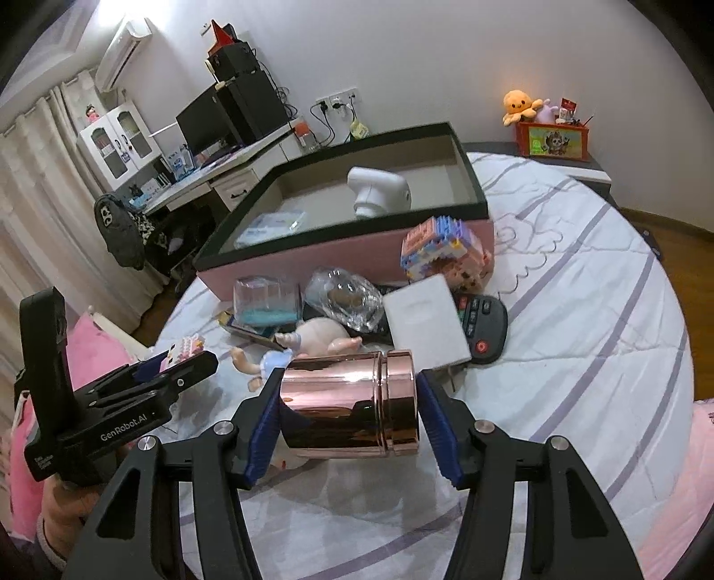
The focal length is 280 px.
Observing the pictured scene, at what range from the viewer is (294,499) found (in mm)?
126

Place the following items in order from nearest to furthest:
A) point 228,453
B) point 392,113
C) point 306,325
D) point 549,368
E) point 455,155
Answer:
point 228,453 → point 549,368 → point 306,325 → point 455,155 → point 392,113

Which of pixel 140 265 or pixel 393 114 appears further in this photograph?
pixel 140 265

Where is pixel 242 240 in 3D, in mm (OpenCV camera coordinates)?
(-122, -73, 286)

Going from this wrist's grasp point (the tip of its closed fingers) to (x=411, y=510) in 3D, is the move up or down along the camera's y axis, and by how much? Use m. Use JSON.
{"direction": "down", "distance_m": 0.064}

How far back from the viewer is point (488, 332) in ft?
0.48

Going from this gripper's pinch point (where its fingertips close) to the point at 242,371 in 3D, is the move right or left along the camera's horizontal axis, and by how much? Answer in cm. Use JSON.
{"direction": "left", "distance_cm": 7.3}

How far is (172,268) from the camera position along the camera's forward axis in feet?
5.38

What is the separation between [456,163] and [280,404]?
33.9 centimetres

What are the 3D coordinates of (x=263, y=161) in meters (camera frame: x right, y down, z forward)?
(-0.400, -0.654, 1.077)

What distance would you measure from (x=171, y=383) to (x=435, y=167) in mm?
362

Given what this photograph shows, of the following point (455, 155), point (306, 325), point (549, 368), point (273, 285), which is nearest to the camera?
point (549, 368)

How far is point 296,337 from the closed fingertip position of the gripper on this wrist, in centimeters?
5.0

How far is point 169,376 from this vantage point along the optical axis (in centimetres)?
14.6

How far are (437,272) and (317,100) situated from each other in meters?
1.47

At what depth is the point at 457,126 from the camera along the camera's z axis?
40.80 inches

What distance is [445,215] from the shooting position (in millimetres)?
161

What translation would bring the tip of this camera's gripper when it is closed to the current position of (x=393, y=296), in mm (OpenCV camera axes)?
(23, -42, 26)

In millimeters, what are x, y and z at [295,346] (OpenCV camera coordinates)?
(-33, 24, 160)

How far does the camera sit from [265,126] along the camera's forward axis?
1.11 metres

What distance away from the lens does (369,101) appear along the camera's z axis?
1.09 m

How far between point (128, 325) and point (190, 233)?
3.799 feet

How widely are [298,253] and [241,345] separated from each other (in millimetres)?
95

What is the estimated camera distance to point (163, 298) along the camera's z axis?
6.747 feet

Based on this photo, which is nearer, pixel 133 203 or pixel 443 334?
pixel 443 334
